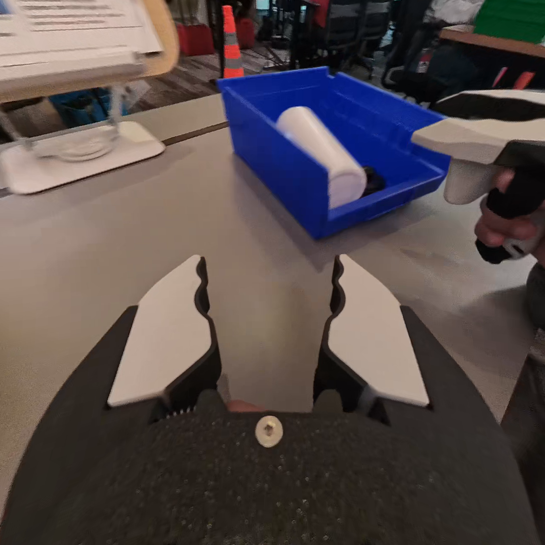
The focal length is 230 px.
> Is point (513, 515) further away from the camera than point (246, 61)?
No.
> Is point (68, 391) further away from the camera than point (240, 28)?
No.
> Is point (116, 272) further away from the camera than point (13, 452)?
Yes.
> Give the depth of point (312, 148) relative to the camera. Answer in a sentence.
That's 0.301 m.
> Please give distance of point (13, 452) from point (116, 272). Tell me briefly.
Just about 0.158 m.
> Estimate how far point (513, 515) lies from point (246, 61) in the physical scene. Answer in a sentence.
They're about 4.428 m apart.
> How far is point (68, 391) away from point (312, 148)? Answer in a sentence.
I'd say 0.327 m.
